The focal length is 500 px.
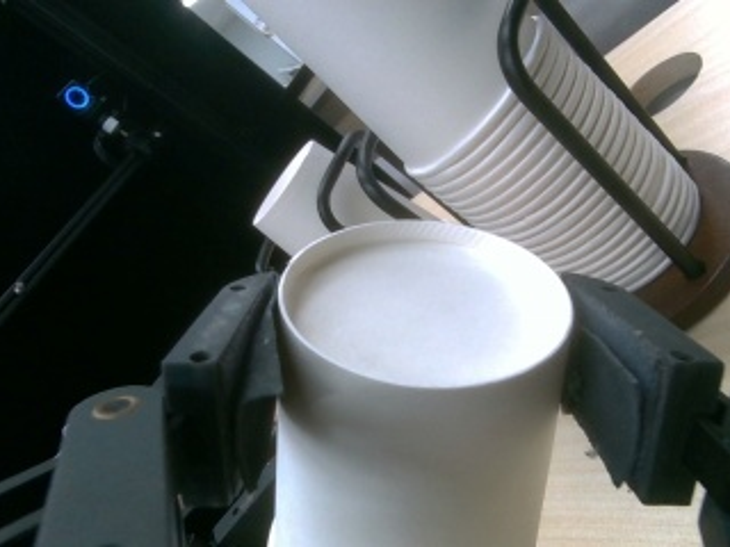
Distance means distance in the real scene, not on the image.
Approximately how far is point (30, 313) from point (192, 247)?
0.439 m

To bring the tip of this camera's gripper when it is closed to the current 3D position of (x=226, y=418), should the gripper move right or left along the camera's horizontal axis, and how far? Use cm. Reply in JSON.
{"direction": "left", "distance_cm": 3.0}

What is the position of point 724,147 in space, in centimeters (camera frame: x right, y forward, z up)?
(16.4, 22.2, 5.8)

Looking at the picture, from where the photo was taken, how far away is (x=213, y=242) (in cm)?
151.4

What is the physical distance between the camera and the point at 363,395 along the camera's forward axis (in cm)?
7.4

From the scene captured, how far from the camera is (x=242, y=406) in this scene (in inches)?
2.81

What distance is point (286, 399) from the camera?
0.284ft

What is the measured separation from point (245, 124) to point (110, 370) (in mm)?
778

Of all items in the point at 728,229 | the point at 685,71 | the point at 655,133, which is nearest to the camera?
the point at 728,229

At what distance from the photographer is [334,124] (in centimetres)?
197.8

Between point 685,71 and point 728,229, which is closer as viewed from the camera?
point 728,229

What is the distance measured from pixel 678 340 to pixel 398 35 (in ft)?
0.421

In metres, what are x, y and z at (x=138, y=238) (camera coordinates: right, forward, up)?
(-0.644, 1.417, 0.100)

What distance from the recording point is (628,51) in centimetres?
34.1

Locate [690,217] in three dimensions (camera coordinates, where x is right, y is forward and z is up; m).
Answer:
(0.129, 0.193, 0.022)

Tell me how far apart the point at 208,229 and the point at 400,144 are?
1.415 m

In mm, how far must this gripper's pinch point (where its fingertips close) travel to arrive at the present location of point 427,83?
88

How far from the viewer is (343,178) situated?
238mm

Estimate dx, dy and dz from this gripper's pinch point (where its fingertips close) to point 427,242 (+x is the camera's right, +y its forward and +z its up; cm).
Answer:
(0.4, 0.6, 1.4)

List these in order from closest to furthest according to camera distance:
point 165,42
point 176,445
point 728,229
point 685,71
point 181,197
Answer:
point 176,445, point 728,229, point 685,71, point 165,42, point 181,197

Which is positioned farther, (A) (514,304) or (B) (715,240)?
(B) (715,240)

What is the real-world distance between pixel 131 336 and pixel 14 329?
0.265 meters

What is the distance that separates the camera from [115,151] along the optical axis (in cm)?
137.7

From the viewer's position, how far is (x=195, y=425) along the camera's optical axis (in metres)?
0.068

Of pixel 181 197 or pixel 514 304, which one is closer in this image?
pixel 514 304

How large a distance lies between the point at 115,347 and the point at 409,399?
146.0 cm

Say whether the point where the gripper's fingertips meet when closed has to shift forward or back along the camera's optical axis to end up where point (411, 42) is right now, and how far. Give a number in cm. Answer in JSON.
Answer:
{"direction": "forward", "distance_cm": 4.8}
